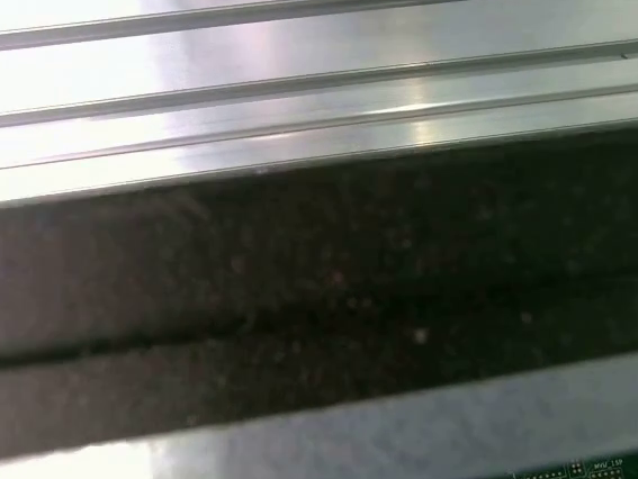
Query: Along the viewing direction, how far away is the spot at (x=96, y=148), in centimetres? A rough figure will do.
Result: 20
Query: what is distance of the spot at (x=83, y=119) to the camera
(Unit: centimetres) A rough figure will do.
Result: 20
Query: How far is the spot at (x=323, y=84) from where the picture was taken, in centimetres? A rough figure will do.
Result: 21
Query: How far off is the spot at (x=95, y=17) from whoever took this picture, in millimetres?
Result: 208
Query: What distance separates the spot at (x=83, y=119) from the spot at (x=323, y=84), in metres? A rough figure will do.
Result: 0.11
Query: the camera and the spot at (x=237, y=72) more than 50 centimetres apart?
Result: No.
